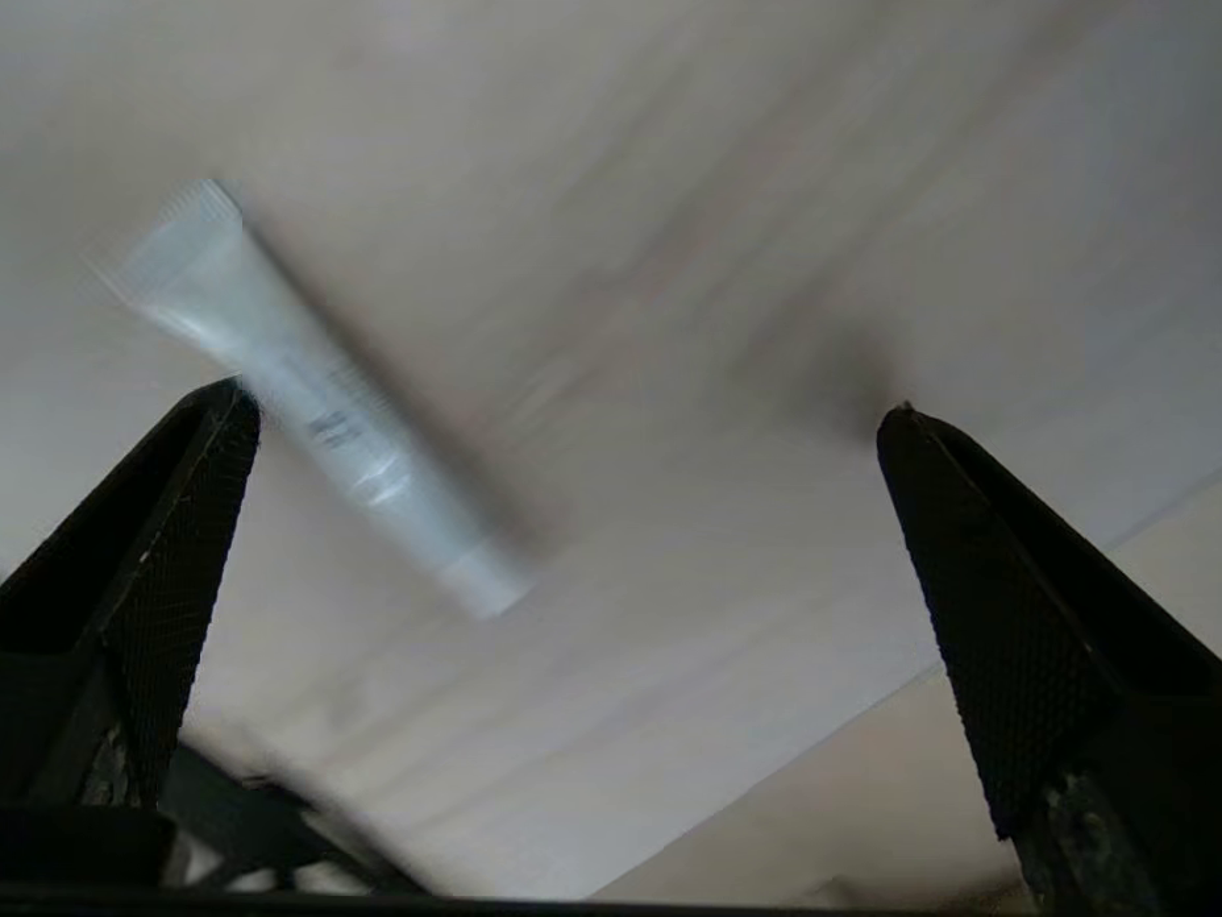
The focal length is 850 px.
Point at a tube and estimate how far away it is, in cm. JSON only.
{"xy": [312, 390], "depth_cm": 12.4}
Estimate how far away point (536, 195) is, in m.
0.112
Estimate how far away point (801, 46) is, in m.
0.104
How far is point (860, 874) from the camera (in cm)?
123.4
